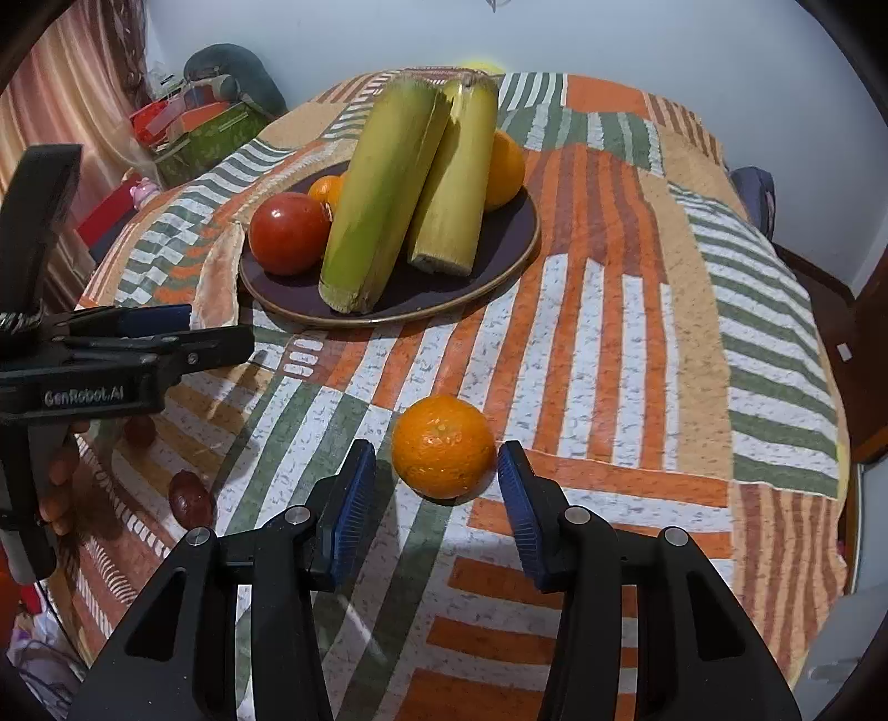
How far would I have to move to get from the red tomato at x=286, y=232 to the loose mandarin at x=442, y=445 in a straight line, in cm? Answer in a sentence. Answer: Going straight from the red tomato to the loose mandarin covers 13.6 centimetres.
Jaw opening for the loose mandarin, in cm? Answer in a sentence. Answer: From the image, the width of the loose mandarin is estimated at 4.0 centimetres.
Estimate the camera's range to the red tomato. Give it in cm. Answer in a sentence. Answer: In camera coordinates, the red tomato has a depth of 16.0 centimetres.
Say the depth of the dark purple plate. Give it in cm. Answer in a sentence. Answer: The dark purple plate is at a depth of 16.9 centimetres.
